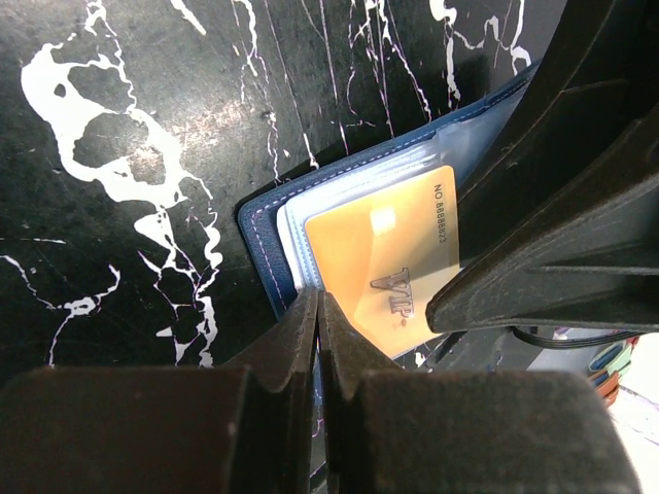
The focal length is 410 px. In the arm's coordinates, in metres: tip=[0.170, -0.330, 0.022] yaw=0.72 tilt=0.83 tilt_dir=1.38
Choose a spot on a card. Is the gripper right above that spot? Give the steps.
Card: at (390, 262)
Where the gripper would land: (305, 292)
Error right in the image ≈ 0.023 m
Error up in the image ≈ 0.013 m
Image right, in the arm's axes = (cos(yaw), sin(yaw)) = (cos(0.72), sin(0.72)) = (0.752, 0.659)
Image up, in the arm's axes = (-sin(yaw), cos(yaw)) = (-0.659, 0.752)
Move = error right * image right + error up * image up = 0.023 * (0.752, 0.659) + 0.013 * (-0.659, 0.752) = (0.009, 0.025) m
Target = tip + move = (0.170, -0.330) + (0.009, 0.025) = (0.179, -0.305) m
Distance to move = sqrt(0.009^2 + 0.025^2) = 0.027 m
Lined up (within 0.02 m)? 0.027 >= 0.02, so no
